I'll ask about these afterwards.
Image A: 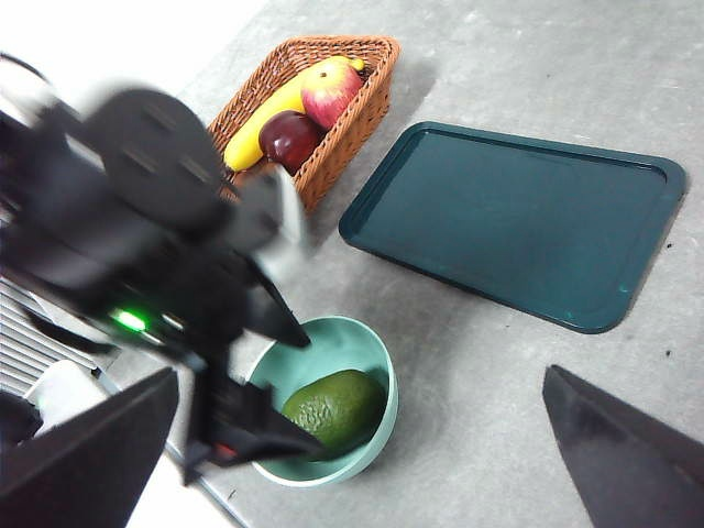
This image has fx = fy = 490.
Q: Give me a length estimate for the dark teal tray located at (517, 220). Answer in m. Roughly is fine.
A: 0.27 m
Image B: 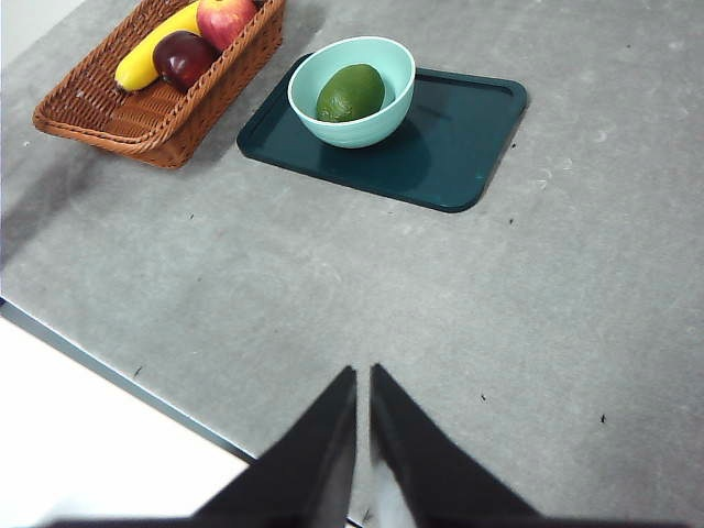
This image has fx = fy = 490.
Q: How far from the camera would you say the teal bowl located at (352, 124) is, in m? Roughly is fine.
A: 0.42 m
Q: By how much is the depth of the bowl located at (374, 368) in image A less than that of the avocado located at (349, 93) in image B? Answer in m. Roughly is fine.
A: 0.06 m
